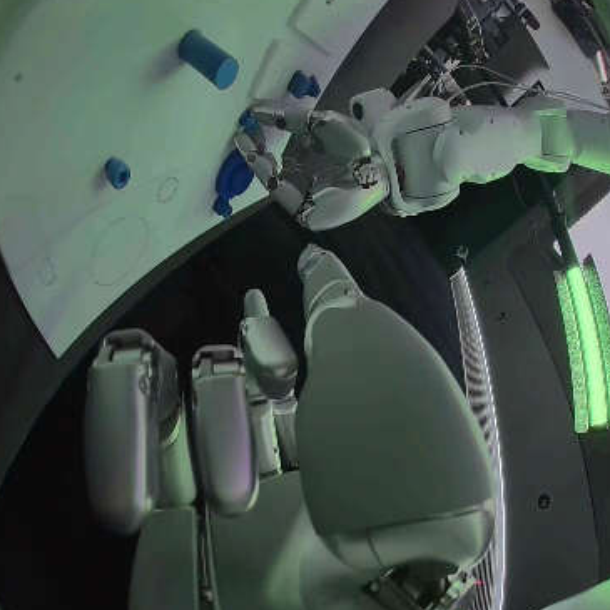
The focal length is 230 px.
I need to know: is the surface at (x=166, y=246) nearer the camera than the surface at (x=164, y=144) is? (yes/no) no
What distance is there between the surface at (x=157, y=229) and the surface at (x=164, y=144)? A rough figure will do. around 87mm
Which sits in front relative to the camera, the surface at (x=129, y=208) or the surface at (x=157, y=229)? the surface at (x=129, y=208)
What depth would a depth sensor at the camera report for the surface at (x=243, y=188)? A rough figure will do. around 274mm
